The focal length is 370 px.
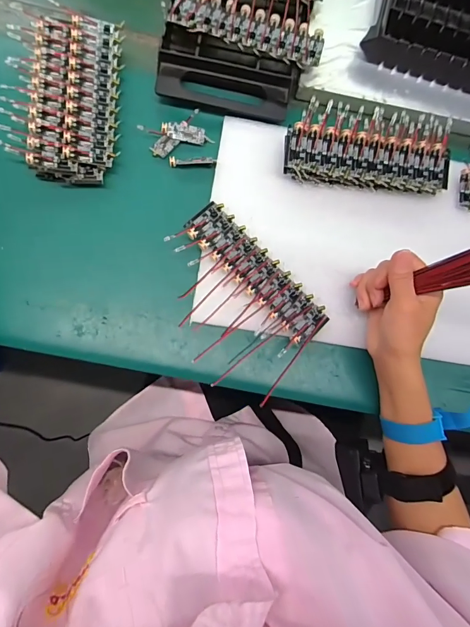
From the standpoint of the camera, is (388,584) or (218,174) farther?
(218,174)

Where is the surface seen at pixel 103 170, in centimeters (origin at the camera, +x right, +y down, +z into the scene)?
(-12.9, -14.0, 36.0)

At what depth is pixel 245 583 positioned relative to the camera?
216mm

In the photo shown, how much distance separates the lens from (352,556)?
23.6 centimetres

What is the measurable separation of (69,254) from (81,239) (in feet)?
0.06

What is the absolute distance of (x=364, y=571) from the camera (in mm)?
228

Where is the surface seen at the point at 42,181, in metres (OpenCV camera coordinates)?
(-0.190, -0.130, 0.361)

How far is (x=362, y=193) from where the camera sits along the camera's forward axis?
1.254ft

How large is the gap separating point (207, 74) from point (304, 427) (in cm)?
47.5

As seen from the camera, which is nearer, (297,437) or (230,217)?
(230,217)

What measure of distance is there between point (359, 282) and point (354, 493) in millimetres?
204

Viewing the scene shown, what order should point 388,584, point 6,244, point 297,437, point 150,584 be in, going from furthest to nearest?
1. point 297,437
2. point 6,244
3. point 388,584
4. point 150,584

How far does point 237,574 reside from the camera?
22.1cm

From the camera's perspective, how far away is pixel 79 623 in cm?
18.4

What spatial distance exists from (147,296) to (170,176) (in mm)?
126

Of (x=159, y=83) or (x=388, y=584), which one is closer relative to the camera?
(x=388, y=584)

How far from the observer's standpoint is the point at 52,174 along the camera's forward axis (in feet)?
1.15

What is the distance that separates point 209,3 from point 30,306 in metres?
0.35

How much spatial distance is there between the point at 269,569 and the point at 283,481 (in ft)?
0.25

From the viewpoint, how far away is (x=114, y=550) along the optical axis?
223 millimetres

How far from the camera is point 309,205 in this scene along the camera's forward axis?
0.38 m

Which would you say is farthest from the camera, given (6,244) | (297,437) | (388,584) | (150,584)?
(297,437)

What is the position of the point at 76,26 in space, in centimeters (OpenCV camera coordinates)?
(-15.8, -28.6, 36.6)
